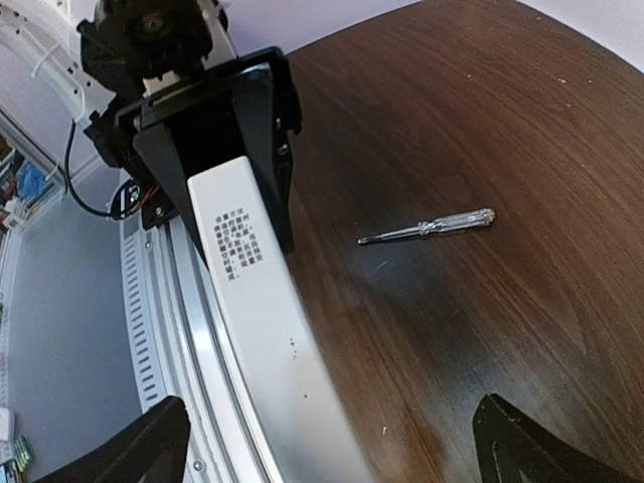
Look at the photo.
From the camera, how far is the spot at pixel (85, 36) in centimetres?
19.2 centimeters
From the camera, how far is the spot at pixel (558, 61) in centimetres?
38.6 centimeters
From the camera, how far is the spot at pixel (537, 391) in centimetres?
21.6 centimeters
